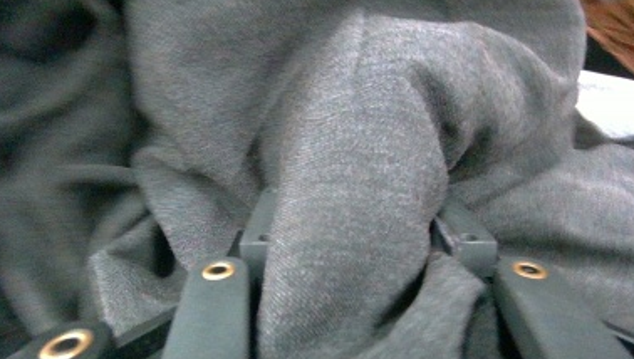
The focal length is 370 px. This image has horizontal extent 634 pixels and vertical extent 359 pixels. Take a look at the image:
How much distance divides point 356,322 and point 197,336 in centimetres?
2.6

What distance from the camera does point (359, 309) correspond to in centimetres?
6.2

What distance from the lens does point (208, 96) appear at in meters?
0.098

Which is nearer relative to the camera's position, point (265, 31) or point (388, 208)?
point (388, 208)

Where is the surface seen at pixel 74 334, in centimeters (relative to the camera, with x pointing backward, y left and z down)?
(-5.9, 4.0, 2.5)

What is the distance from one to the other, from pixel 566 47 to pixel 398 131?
6.4 centimetres

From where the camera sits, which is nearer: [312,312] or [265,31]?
[312,312]

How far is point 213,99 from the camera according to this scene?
0.098 metres

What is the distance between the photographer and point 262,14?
3.69 inches

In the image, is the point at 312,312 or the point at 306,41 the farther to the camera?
the point at 306,41

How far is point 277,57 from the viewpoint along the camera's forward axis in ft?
0.317

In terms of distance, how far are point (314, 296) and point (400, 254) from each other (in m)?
0.018

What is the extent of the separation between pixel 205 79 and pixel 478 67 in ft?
0.223

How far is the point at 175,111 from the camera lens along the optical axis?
100 mm

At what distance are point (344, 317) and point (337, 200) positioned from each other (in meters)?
0.020

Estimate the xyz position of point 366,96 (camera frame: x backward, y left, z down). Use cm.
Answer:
(-7.5, -1.0, -1.7)

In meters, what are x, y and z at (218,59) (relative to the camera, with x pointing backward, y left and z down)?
(-0.096, 0.026, -0.031)

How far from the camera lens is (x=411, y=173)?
71 millimetres

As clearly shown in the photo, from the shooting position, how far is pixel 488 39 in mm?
87

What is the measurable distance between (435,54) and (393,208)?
0.036 m

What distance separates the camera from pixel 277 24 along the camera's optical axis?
0.309 ft
